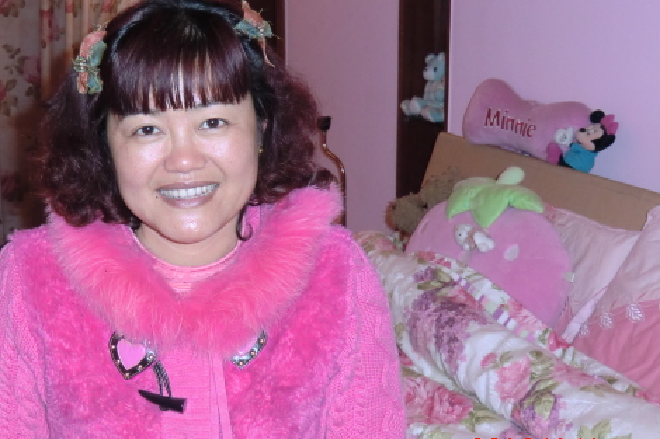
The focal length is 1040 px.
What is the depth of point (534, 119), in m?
2.235
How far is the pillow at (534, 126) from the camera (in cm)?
230.0
